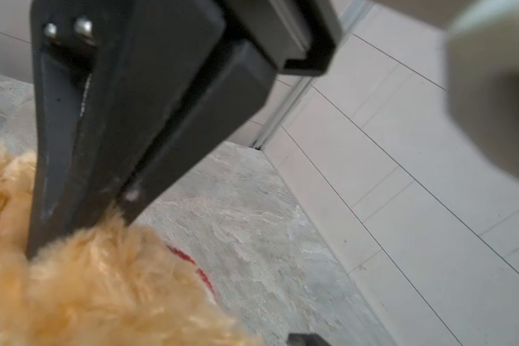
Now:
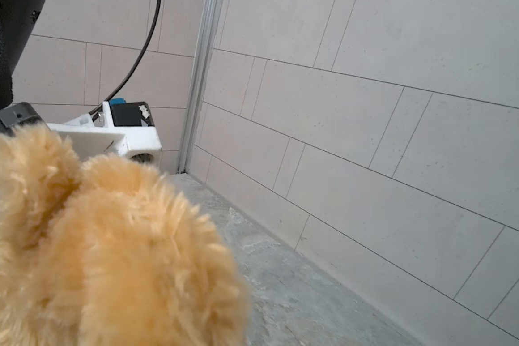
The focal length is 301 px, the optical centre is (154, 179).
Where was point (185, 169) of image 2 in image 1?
[261, 146]
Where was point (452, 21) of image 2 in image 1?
out of view
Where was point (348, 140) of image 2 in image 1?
[469, 198]
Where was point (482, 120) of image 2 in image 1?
out of view
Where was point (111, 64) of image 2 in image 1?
hidden
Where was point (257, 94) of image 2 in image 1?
[380, 104]
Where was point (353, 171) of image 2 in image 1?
[458, 231]
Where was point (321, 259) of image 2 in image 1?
[372, 294]
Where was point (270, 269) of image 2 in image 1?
[322, 282]
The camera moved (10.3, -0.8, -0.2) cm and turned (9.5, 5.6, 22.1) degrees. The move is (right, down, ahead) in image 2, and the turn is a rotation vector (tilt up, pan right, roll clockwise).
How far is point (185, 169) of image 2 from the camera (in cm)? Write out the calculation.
In image 1: (261, 146)
Lens distortion: small
With the camera's turn undone = (261, 146) rotated by (-9.5, -5.6, -22.1) degrees = (218, 164)
Disparity in x = 218 − 185 = 33 px
Pixels from centre = 218 − 154 = 64 px
Depth = (focal length × move right − pixels from centre × move ahead) / disparity = (301 × 10.3 − 64 × (-0.2)) / 33 = (3100.3 − (-12.8)) / 33 = 3113.1 / 33 = 94.3 cm
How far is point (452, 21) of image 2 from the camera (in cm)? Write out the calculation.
In image 1: out of view, so can't triangulate
Depth ≈ 41.9 cm
